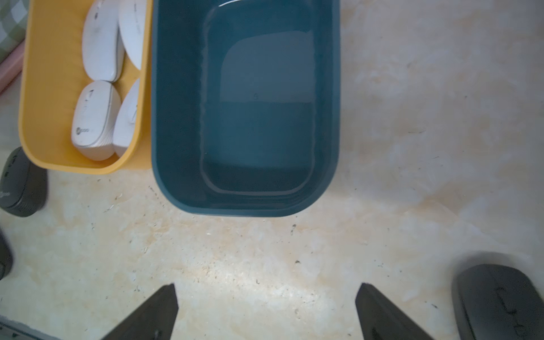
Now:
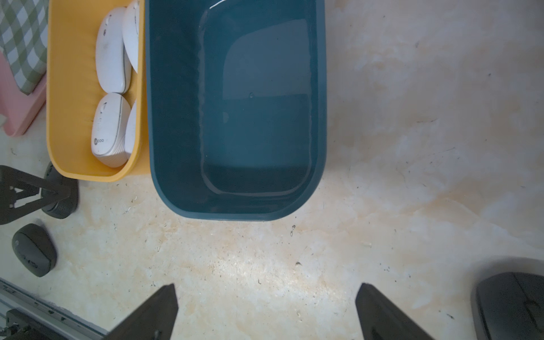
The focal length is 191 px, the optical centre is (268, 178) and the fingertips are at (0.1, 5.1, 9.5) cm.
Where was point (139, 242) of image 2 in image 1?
[123, 243]
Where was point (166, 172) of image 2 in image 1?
[168, 165]
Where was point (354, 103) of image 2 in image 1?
[353, 111]
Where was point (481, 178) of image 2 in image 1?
[460, 183]
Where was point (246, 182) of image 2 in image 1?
[247, 181]
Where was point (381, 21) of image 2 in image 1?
[378, 41]
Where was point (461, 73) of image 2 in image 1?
[445, 94]
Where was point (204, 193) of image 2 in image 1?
[204, 191]
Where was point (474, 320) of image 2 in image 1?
[454, 308]
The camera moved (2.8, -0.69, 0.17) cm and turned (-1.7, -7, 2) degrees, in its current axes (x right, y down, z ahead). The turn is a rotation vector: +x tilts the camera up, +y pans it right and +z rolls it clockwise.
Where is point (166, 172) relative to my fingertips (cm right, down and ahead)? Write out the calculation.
Match in image 1: (168, 165)
Lens distortion: small
Corrected for the turn = (168, 165) rotated by (1.7, 7, -2) degrees = (195, 163)
Disparity in x = 195 − 166 = 29 px
Pixels from centre = 195 − 268 = -73 px
Depth = (focal length × move right − pixels from centre × move ahead) / disparity = (191 × 2.8 − (-73) × 0.17) / 29 = (534.8 − (-12.41)) / 29 = 547.21 / 29 = 18.9 cm
Right of the camera = (x − centre x) × depth / focal length = (166 − 268) × 18.9 / 191 = -10.1 cm
Down from the camera = (y − centre y) × depth / focal length = (172 − 178) × 18.9 / 191 = -0.6 cm
From the fingertips = (right, down, depth) − fingertips = (-10.1, -0.6, 18.9) − (0.1, 5.1, 9.5) = (-10.2, -5.7, 9.4) cm
If I closed now, would that point be between the fingertips? no
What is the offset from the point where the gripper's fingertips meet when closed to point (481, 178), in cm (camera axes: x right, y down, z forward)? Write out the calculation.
Match in image 1: (460, 183)
Lens distortion: small
Corrected for the turn = (460, 183) rotated by (1.7, 7, -2) degrees = (514, 169)
Disparity in x = 514 − 481 = 33 px
Pixels from centre = 514 − 268 = 246 px
Depth = (focal length × move right − pixels from centre × move ahead) / disparity = (191 × 2.8 − 246 × 0.17) / 33 = (534.8 − 41.82) / 33 = 492.98 / 33 = 14.9 cm
Right of the camera = (x − centre x) × depth / focal length = (481 − 268) × 14.9 / 191 = 16.6 cm
Down from the camera = (y − centre y) × depth / focal length = (178 − 178) × 14.9 / 191 = 0.0 cm
From the fingertips = (right, down, depth) − fingertips = (16.6, 0.0, 14.9) − (0.1, 5.1, 9.5) = (16.5, -5.1, 5.4) cm
If I closed now, would that point be between the fingertips? no
